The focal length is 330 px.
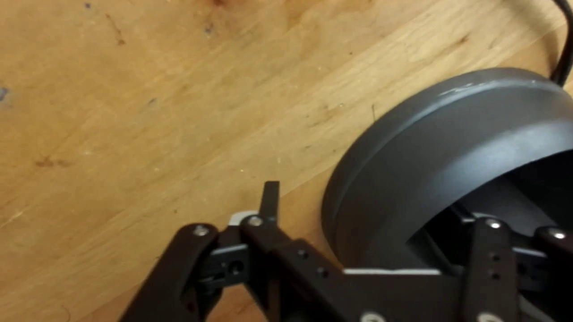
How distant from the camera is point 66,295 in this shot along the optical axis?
203 millimetres

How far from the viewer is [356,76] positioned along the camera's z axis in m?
0.157

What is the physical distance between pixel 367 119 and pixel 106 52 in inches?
4.83

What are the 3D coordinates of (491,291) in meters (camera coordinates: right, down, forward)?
(0.048, 0.031, 0.078)

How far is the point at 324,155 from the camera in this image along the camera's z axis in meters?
0.183

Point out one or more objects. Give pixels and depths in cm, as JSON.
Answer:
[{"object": "desk", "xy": [179, 112], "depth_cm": 14.7}]

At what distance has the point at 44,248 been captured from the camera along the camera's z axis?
0.579ft

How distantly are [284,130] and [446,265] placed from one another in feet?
0.325

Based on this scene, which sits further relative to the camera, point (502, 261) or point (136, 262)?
point (136, 262)

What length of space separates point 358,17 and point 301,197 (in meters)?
0.104

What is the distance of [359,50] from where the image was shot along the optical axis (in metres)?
0.149

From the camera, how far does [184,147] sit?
0.520 feet

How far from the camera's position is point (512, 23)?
15.9cm

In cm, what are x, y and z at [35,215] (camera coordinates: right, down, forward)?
(-12.6, 2.7, 16.3)

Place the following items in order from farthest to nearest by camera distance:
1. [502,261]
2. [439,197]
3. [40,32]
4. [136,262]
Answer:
[136,262] > [439,197] > [40,32] > [502,261]

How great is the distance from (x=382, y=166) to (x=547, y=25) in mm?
109

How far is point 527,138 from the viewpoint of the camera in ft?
0.446

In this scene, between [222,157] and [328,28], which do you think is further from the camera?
[222,157]
